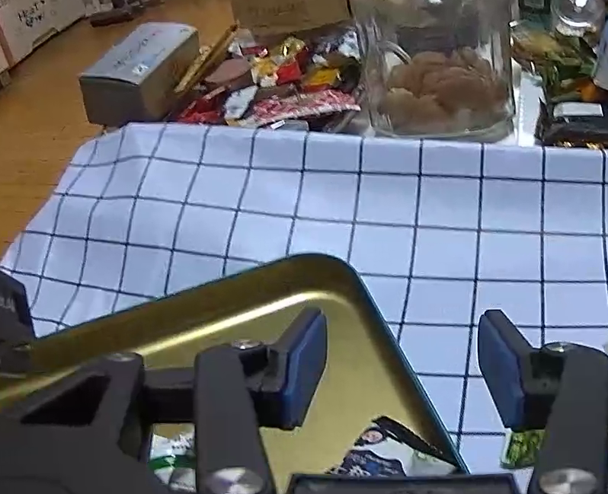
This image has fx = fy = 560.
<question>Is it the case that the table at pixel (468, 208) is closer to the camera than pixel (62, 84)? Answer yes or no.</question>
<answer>Yes</answer>
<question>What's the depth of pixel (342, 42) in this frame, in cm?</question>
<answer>51.2 cm</answer>
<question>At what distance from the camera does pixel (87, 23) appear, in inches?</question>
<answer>88.2 in</answer>
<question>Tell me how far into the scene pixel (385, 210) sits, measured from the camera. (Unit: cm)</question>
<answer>36.3 cm</answer>
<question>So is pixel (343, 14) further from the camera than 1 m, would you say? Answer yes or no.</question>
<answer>No</answer>
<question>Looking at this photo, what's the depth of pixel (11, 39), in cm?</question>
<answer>197.1 cm</answer>
